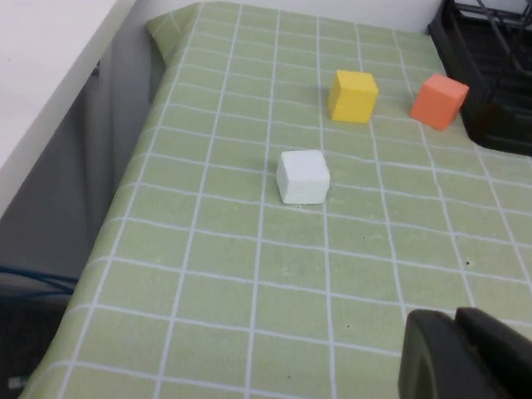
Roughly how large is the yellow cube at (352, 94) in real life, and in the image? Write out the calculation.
Actual size ≈ 4.8 cm
Edges: (350, 121), (355, 72)
Size in the image = √((355 − 350)² + (121 − 72)²) = 49 px
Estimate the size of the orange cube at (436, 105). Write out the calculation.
Actual size ≈ 4.9 cm
Edges: (428, 124), (450, 78)
Size in the image = √((450 − 428)² + (124 − 78)²) = 51 px
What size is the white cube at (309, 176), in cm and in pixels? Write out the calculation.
Actual size ≈ 4.4 cm
Edges: (276, 176), (329, 176)
Size in the image = 329 − 276 = 53 px
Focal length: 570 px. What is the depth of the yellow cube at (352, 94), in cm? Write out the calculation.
Depth = focal length × actual size ÷ size in the image = 570 × 4.8 ÷ 49 = 55.8 cm
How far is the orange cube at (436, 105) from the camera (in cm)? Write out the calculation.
Depth = focal length × actual size ÷ size in the image = 570 × 4.9 ÷ 51 = 54.8 cm
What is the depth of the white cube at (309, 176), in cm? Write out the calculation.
Depth = focal length × actual size ÷ size in the image = 570 × 4.4 ÷ 53 = 47.3 cm
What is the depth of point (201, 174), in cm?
47.4
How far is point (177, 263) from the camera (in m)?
0.39
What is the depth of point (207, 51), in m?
0.66
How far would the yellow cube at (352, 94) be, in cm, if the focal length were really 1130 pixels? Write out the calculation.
Depth = focal length × actual size ÷ size in the image = 1130 × 4.8 ÷ 49 = 110.7 cm
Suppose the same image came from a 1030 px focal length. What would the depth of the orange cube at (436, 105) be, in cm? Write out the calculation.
Depth = focal length × actual size ÷ size in the image = 1030 × 4.9 ÷ 51 = 99.0 cm
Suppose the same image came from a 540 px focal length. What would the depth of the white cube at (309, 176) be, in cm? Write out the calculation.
Depth = focal length × actual size ÷ size in the image = 540 × 4.4 ÷ 53 = 44.8 cm
